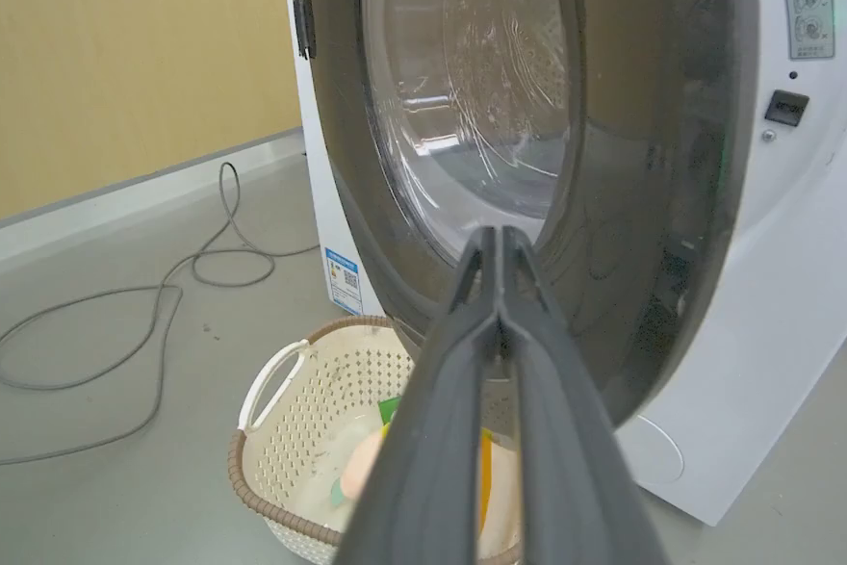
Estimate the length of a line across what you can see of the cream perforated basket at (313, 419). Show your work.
Actual size ≈ 23.2 cm
Edges: (269, 526), (357, 316)
Size in the image = √((357 − 269)² + (526 − 316)²) = 228 px
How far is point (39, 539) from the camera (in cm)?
47.6
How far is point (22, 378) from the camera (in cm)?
64.1
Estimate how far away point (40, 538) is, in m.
0.476
